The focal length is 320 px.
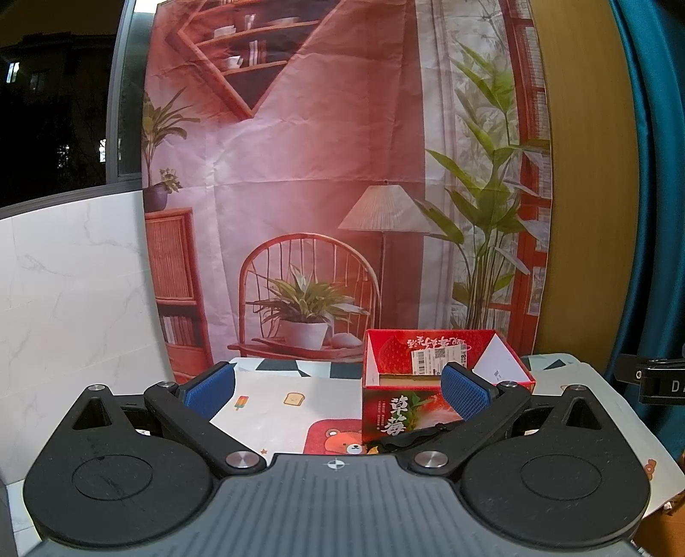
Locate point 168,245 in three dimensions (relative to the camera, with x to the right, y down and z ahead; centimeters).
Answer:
(-51.7, -11.7, 86.6)

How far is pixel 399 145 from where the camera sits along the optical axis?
74.2 cm

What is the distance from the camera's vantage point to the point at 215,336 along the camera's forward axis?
0.937 meters

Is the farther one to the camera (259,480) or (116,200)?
(116,200)

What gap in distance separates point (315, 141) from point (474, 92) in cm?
44.7

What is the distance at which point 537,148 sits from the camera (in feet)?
2.275

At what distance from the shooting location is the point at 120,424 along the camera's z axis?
6.3 centimetres

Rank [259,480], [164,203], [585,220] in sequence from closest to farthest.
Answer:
[259,480]
[585,220]
[164,203]

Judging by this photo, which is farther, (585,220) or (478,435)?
(585,220)

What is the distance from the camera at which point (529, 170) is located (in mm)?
716

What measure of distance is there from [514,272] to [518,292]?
0.205 ft

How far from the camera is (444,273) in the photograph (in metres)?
0.828

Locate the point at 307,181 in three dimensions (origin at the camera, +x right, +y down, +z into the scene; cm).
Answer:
(-8.0, -26.2, 78.6)

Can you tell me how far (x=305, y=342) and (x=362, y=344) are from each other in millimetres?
164

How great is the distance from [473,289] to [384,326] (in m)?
0.272

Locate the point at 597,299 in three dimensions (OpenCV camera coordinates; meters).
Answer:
(0.734, 0.043, 0.689)

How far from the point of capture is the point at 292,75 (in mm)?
702

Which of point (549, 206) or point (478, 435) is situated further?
point (549, 206)

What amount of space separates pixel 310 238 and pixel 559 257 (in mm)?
703

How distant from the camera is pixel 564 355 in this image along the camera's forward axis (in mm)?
732

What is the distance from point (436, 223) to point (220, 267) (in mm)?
605

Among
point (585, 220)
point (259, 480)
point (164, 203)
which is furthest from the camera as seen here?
point (164, 203)

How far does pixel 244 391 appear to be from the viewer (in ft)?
2.183
